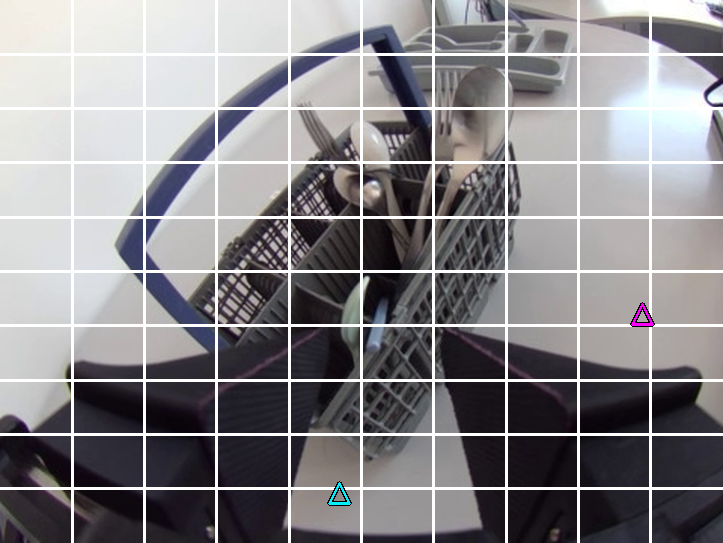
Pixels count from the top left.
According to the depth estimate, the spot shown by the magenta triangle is 201 mm from the camera.
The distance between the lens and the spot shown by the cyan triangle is 218 mm.
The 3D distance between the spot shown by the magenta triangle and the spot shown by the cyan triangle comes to 271 mm.
